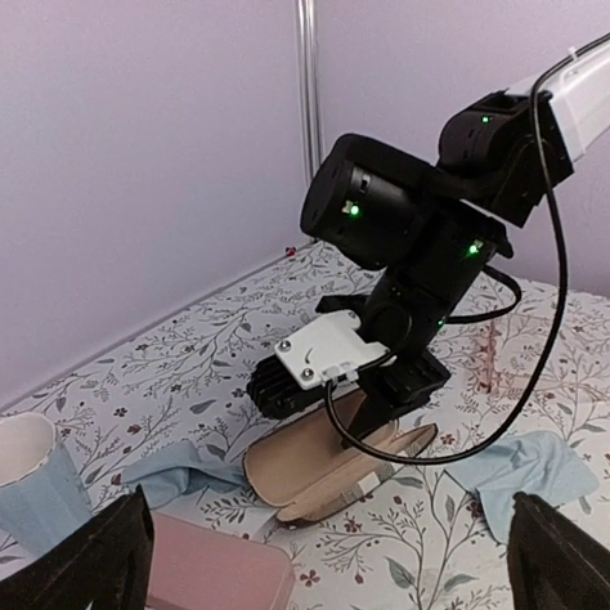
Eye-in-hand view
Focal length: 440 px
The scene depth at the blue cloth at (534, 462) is 36.0 cm.
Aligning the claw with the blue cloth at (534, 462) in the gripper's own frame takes 19.3 cm right and 20.2 cm down.
